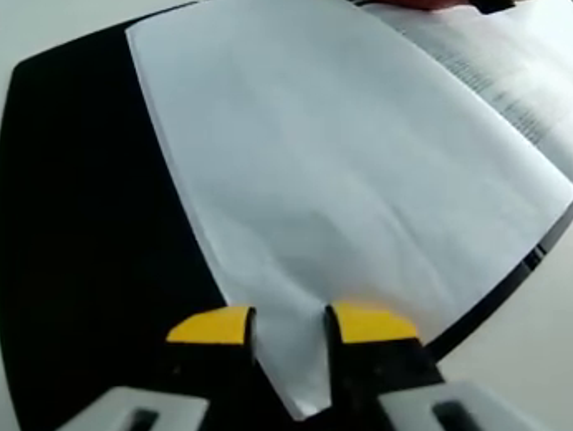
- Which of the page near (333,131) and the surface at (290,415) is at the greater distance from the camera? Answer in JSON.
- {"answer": "page near (333,131)"}
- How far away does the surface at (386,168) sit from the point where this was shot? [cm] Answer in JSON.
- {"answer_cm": 16.8}
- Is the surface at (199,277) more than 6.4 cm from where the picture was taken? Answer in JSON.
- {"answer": true}
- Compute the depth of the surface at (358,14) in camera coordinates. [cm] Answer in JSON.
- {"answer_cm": 24.2}
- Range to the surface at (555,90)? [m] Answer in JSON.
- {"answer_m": 0.204}
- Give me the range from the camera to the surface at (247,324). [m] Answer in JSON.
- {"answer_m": 0.104}
